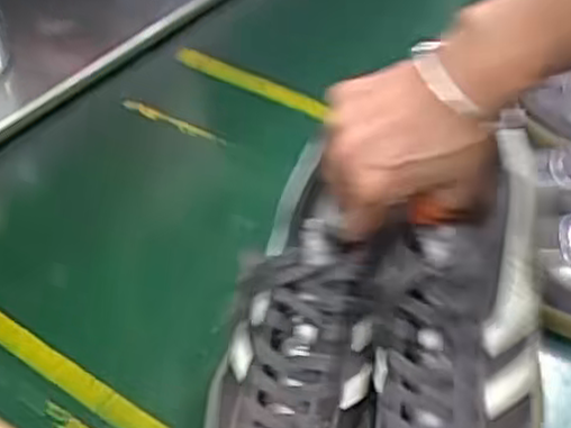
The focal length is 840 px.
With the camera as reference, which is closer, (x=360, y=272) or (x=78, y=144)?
(x=360, y=272)

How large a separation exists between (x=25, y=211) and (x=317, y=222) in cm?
62.8

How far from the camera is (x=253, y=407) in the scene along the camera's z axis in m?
0.454

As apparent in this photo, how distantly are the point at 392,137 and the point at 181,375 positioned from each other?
101.7cm

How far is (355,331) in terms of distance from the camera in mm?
461

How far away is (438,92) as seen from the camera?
1.348 feet

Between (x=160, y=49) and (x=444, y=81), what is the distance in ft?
1.597

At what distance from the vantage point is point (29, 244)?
1.071m

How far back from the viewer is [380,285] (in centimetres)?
45.7

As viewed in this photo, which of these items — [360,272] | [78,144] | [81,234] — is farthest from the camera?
[81,234]

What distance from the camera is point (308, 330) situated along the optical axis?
1.515ft

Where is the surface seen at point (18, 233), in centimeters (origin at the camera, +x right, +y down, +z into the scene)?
(-33.0, 2.5, 104.5)

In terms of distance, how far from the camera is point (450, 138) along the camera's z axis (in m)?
0.416

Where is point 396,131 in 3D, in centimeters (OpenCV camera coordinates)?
(5.6, -4.1, 42.4)

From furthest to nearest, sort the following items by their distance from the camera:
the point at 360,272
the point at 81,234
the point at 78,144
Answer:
the point at 81,234 > the point at 78,144 > the point at 360,272

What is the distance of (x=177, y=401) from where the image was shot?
4.559ft

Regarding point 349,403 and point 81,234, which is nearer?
point 349,403

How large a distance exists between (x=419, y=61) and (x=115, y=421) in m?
0.299

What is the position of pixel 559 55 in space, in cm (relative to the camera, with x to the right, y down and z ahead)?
(12.6, -7.2, 38.4)

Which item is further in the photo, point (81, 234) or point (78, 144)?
point (81, 234)

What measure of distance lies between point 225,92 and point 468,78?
1.786 ft

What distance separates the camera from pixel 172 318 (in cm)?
129.6

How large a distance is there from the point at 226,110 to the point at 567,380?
52.7cm
